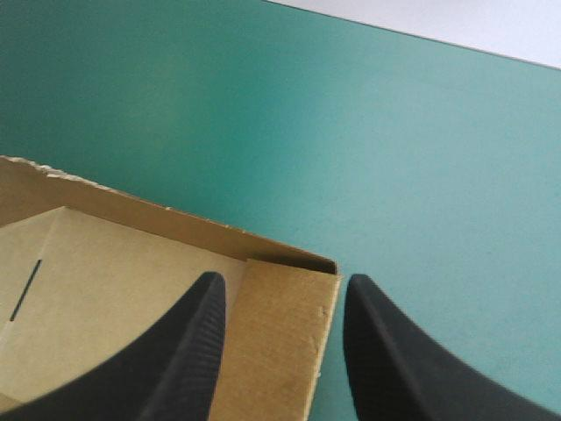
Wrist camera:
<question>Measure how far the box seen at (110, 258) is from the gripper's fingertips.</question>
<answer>31.4 cm</answer>
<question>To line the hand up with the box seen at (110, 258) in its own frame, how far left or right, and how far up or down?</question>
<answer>left 15.5 cm, down 12.4 cm</answer>
